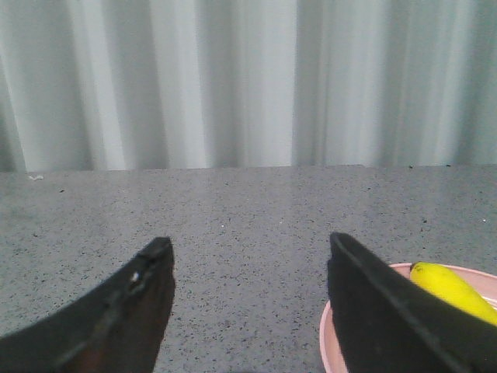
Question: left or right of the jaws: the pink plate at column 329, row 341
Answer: That's right.

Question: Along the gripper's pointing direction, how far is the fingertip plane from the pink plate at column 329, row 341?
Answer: 12.2 cm more.

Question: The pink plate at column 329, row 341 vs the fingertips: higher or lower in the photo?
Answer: In the photo, the pink plate at column 329, row 341 appears lower than the fingertips.

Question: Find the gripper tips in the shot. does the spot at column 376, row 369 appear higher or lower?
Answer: The spot at column 376, row 369 is lower in the shot.

